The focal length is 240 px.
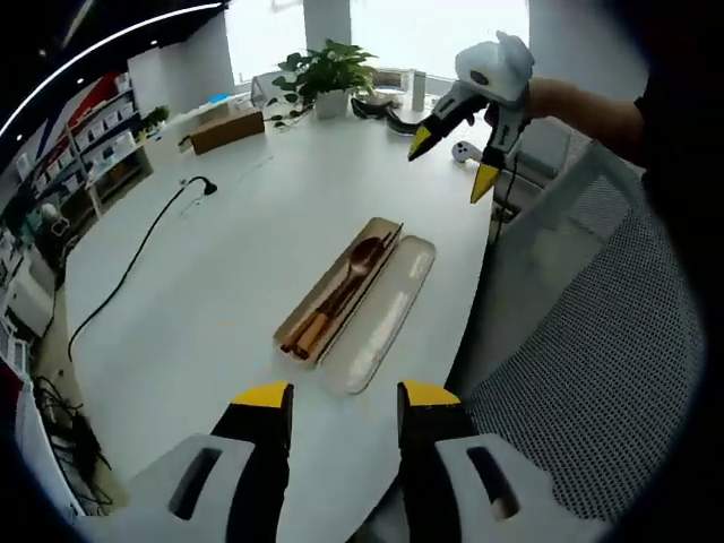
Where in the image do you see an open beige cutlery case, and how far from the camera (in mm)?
(320, 296), 297 mm

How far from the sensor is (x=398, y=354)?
25.1 cm

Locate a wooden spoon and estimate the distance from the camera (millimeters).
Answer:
[360, 263], 307 millimeters

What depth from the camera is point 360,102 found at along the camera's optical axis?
81.1cm

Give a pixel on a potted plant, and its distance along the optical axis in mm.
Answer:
[328,70], 676 mm

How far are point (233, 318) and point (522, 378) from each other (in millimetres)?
330

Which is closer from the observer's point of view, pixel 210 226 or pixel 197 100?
pixel 210 226

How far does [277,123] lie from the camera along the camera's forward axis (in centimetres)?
73.8

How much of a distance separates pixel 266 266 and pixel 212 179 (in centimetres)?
42.4

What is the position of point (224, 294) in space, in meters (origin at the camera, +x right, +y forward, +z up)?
(-0.183, 0.308, -0.031)

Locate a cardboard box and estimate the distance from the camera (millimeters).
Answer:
(226,130), 720 millimeters

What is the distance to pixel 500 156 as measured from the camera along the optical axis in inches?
7.82

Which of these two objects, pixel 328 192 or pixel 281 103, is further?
pixel 281 103

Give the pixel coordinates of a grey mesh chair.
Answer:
(588,328)

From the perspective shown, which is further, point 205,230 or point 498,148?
point 205,230

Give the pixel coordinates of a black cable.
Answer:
(136, 255)

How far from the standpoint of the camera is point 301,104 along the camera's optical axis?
737mm

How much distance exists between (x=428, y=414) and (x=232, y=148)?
0.920m

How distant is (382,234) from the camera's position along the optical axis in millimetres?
353

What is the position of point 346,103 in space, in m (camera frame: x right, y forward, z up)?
(-0.024, 0.819, 0.705)

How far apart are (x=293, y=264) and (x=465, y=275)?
24.8 cm

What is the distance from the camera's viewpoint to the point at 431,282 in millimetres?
311

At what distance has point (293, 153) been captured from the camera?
23.72 inches
